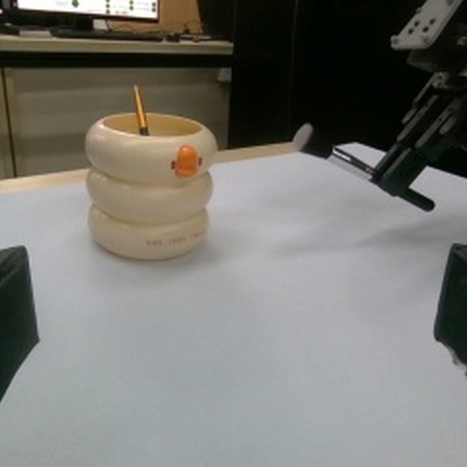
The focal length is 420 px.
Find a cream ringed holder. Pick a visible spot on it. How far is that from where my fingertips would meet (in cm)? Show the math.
Where the fingertips would meet: at (226, 261), depth: about 11.4 cm
Cream ringed holder: at (148, 191), depth: about 30.6 cm
Ahead = object depth - fingertip depth = 30.6 - 11.4 = 19.2 cm
Right of the fingertips: about -4.0 cm
Down from the fingertips: about -3.8 cm
Straight-line distance = sqrt(ahead^2 + right^2 + down^2) = sqrt(19.2^2 + (-4.0)^2 + (-3.8)^2) = 20.0 cm
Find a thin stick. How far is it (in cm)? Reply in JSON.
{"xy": [139, 107], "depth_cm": 35.6}
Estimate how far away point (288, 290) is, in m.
0.315
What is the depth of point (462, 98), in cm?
32.7
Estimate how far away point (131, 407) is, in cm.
21.1
